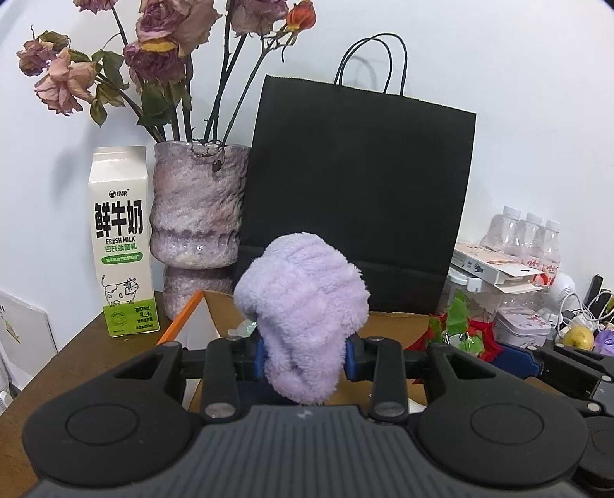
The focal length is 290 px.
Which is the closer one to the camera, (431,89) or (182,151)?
(182,151)

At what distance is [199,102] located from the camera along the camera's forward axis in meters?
0.378

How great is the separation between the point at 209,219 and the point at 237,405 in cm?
27.0

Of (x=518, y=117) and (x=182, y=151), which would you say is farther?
(x=518, y=117)

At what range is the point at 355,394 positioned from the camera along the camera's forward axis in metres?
0.280

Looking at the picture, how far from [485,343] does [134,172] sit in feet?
1.173

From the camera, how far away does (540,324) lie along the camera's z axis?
1.118 ft

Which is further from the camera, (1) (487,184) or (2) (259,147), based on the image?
(1) (487,184)

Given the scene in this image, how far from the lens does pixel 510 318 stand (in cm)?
35.6

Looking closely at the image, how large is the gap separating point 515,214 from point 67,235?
82.9 cm

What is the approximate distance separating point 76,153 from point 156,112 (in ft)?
0.939

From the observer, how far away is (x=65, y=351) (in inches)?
9.57

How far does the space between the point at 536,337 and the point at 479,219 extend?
22.0 centimetres

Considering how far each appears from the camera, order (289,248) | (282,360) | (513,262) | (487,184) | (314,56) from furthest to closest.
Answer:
1. (487,184)
2. (314,56)
3. (513,262)
4. (289,248)
5. (282,360)

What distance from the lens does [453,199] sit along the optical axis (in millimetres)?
294

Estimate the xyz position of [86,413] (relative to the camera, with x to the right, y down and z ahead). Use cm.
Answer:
(-5.2, 3.8, 4.5)

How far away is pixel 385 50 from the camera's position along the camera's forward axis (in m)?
0.351

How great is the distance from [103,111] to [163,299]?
25.6cm

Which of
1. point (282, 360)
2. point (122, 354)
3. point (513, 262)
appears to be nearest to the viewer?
point (282, 360)

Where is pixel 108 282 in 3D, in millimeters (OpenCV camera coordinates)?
(-231, 37, 278)

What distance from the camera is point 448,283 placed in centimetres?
33.5

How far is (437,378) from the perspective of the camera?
0.076 metres

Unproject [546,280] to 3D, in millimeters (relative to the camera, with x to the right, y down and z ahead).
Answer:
(441, 54, 394)
